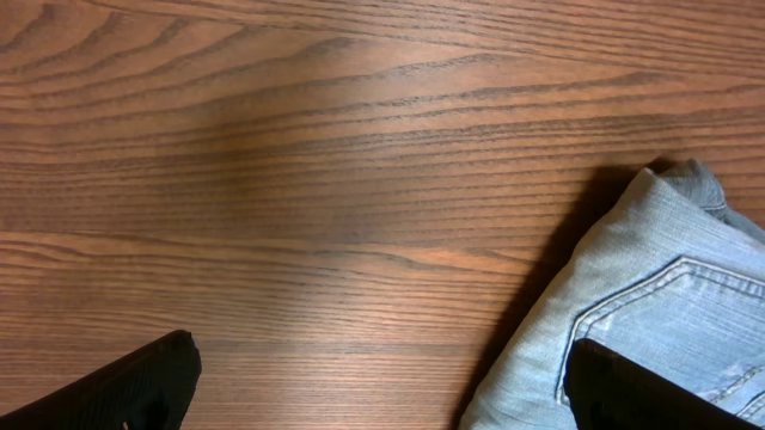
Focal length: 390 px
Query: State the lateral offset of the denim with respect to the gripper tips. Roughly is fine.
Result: Right by 0.16 m
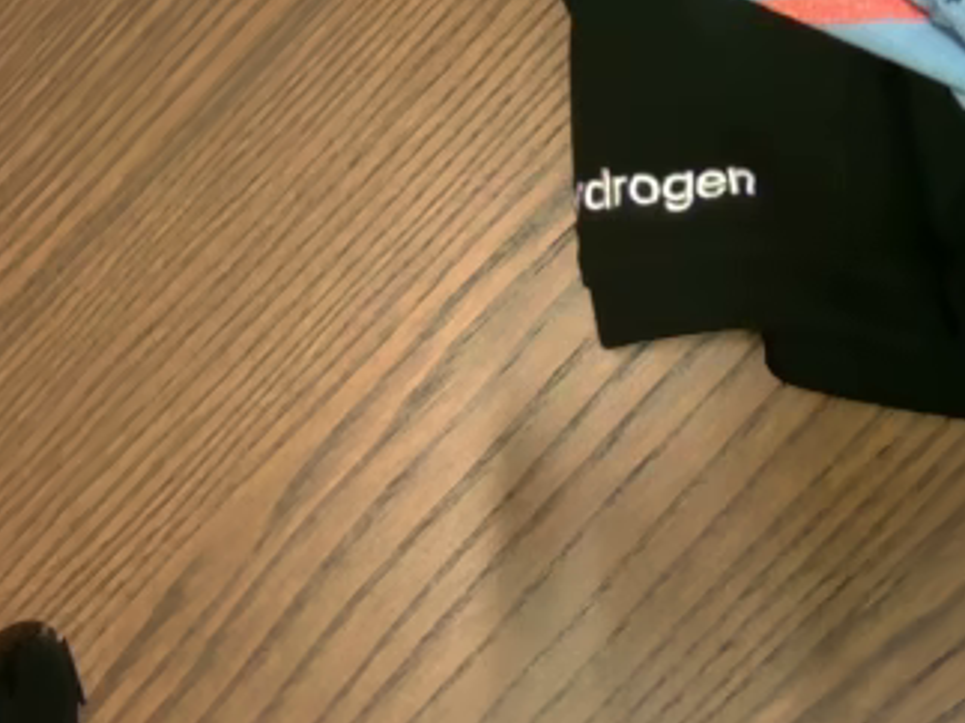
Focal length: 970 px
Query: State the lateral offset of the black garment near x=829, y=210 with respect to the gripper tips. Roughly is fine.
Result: Right by 0.07 m
